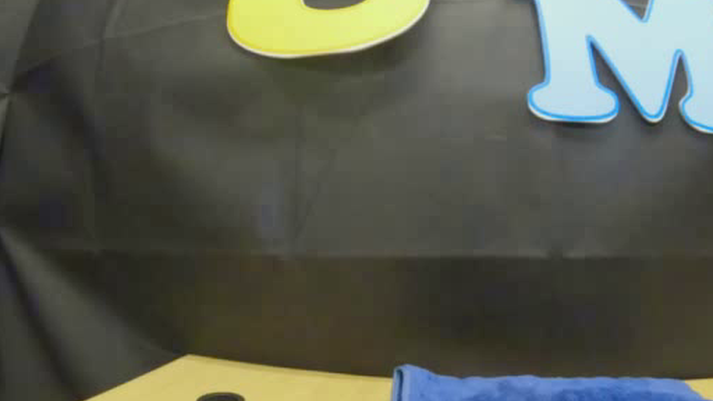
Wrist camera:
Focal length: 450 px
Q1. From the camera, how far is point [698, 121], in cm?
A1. approx. 48.2 cm

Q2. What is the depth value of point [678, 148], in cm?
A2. approx. 49.3 cm

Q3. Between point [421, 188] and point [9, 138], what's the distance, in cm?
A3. approx. 72.2 cm

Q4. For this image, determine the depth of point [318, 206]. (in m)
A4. approx. 0.591 m

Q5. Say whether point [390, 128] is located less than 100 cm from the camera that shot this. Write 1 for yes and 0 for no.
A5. 1

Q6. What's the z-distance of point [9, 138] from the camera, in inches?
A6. approx. 24.7 in

